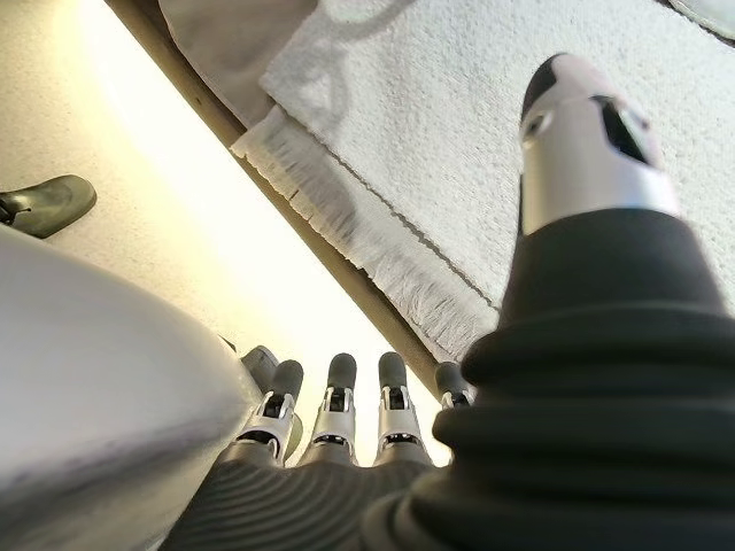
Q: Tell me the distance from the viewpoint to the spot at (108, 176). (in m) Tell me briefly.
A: Approximately 0.499 metres.
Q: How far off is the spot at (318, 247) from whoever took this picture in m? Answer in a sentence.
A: The depth is 0.372 metres.
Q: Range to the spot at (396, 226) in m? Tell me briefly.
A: Approximately 0.315 metres.
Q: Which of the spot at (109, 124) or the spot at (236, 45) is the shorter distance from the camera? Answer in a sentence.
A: The spot at (236, 45) is in front.
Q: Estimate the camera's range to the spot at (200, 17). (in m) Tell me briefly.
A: Close to 0.348 metres.
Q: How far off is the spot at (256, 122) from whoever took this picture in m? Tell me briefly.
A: Around 0.349 metres.
